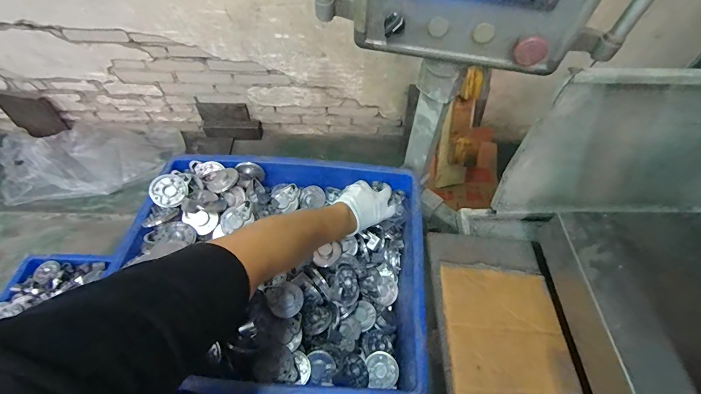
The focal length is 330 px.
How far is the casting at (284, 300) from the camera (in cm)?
60.3
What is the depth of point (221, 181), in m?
0.647
